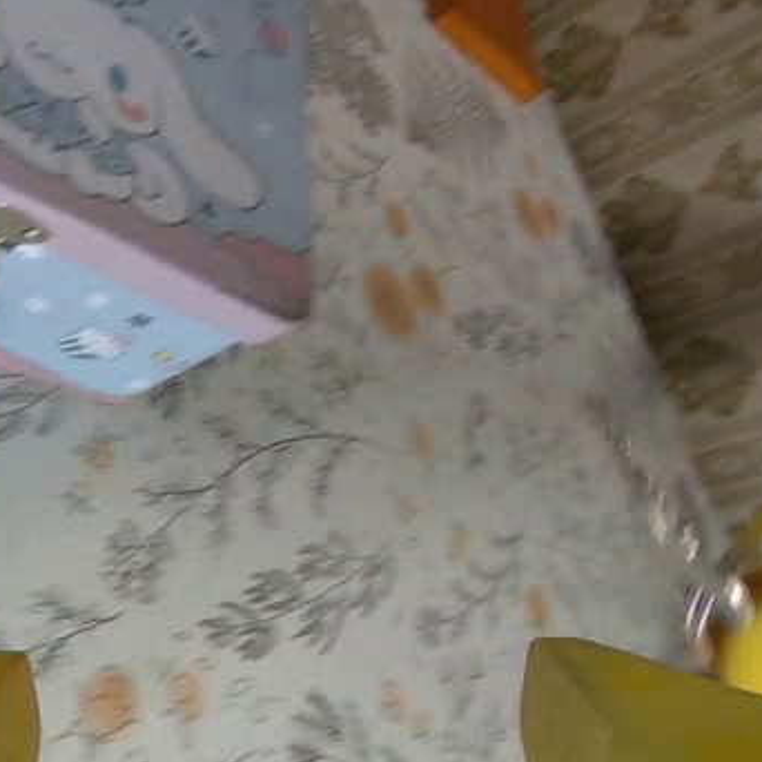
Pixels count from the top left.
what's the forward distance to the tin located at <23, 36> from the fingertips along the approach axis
About 128 millimetres

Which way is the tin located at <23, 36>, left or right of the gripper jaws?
Left

